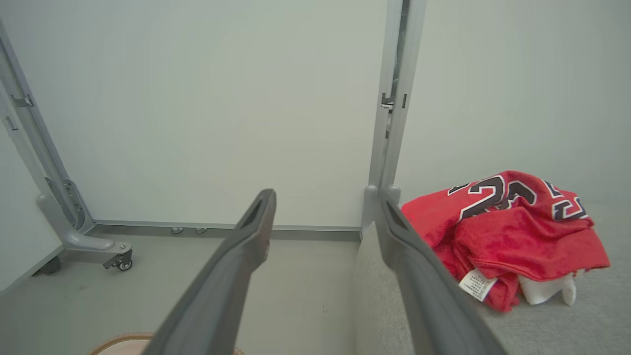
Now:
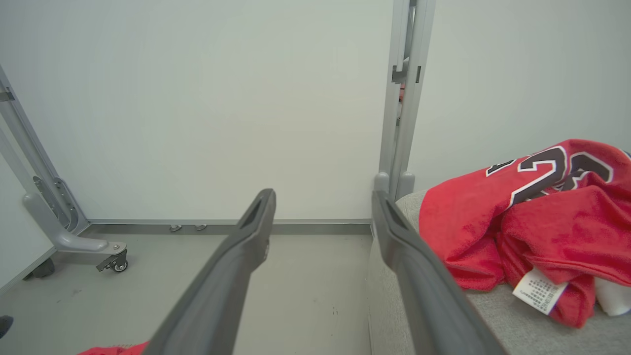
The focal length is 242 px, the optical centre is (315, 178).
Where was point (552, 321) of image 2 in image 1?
[487, 307]
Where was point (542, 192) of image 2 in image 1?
[485, 210]
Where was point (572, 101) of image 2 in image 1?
[540, 128]
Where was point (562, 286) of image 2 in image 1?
[493, 280]
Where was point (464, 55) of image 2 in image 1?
[444, 86]
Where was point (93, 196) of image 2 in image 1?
[100, 198]
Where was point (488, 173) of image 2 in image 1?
[449, 193]
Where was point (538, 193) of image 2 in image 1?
[481, 210]
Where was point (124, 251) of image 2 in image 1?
[129, 251]
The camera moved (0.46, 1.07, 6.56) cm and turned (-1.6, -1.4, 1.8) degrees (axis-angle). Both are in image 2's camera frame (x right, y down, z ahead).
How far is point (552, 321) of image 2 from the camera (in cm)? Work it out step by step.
Same point in image 1: (487, 307)
Lens distortion: too large to triangulate
Estimated depth: about 17.8 cm
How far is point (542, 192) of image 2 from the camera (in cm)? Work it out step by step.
Same point in image 1: (485, 210)
Lens distortion: too large to triangulate
Estimated depth: about 20.5 cm
